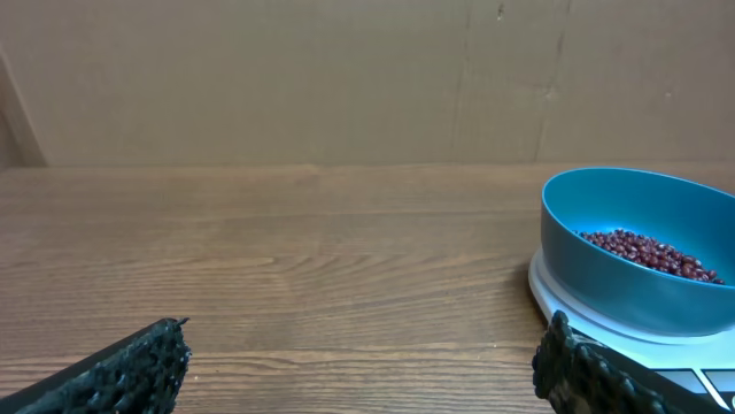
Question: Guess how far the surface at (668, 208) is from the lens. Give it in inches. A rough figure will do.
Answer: About 13 inches.

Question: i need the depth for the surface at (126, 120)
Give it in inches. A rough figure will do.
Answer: About 22 inches.

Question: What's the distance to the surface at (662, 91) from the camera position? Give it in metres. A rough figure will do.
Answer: About 0.58 metres.

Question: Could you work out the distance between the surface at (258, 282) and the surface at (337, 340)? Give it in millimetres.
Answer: About 106 millimetres.

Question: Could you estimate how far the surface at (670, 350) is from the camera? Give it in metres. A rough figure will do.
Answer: About 0.27 metres.

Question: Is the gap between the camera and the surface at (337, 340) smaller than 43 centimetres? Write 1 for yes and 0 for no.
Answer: 1

